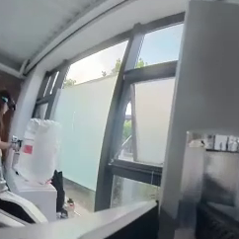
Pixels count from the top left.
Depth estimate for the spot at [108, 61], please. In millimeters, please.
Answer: 1854
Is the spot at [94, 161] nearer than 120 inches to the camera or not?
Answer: Yes
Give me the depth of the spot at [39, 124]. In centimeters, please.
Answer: 112.8
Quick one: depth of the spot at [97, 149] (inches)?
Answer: 59.8
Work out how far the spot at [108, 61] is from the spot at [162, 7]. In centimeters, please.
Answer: 88.2
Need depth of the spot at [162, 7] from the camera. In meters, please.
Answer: 1.264
